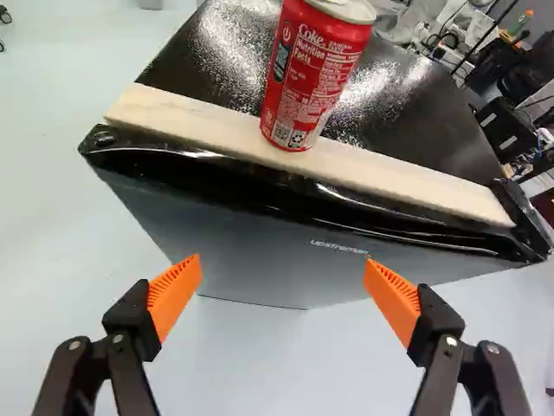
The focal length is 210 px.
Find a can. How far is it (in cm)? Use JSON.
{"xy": [322, 35], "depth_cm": 11.4}
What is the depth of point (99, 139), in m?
0.16
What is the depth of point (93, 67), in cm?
126.7
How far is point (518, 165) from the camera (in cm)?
123.9
